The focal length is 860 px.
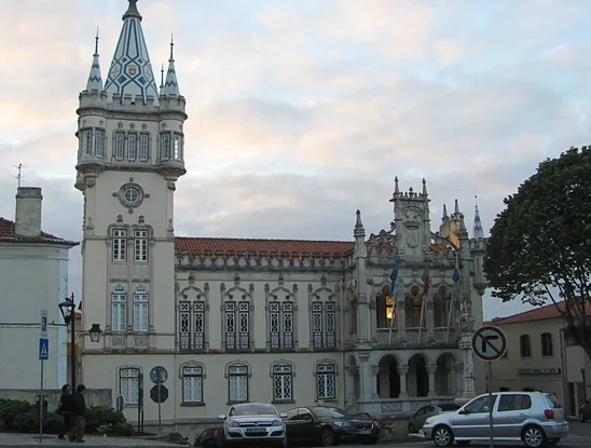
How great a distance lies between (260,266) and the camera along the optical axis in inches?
2076

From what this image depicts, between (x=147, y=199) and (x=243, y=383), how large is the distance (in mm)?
12289

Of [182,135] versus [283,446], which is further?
[182,135]

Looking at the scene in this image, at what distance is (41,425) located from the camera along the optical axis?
25896 mm

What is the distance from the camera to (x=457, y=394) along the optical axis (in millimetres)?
52558

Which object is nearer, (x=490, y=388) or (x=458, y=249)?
(x=490, y=388)

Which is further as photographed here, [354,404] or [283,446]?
[354,404]

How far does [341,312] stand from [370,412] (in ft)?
23.0

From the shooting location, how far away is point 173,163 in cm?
5037

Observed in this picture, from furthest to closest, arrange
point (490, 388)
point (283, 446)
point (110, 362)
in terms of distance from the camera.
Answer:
1. point (110, 362)
2. point (283, 446)
3. point (490, 388)

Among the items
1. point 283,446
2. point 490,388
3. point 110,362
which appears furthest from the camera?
point 110,362

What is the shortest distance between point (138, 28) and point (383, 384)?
26623 mm

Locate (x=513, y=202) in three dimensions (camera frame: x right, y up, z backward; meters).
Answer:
(11.83, 1.17, -46.72)

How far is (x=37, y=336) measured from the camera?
36.8 metres

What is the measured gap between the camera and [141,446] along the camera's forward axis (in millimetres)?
25927

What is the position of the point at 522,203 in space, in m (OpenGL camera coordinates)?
(11.87, 1.07, -45.06)

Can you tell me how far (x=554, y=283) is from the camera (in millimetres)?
44619

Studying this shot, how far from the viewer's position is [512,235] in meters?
44.7

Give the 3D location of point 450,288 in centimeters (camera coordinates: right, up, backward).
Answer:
(969, -405, -5406)

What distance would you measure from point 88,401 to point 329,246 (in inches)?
1039

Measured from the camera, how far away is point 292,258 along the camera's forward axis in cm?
5353

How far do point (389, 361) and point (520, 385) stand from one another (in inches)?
470

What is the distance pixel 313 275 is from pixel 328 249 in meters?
3.09
